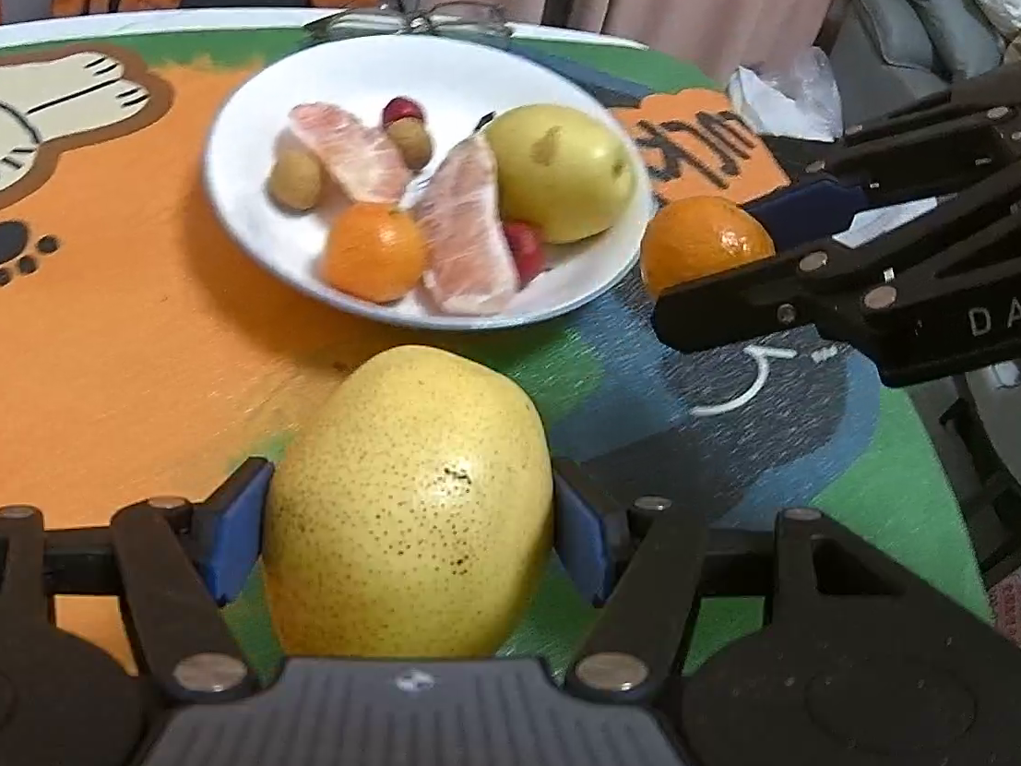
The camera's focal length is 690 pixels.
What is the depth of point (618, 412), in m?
0.273
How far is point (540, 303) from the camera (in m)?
0.280
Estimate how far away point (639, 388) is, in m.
0.283
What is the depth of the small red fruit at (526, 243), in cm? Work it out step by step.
Physical size ≈ 2.4 cm
Endpoints: (519, 221), (536, 276)
Apparent size = √((536 − 519)² + (276 − 221)²) = 58 px
Distance = focal length × physical size / apparent size = 690 × 2.4 / 58 = 28.6 cm
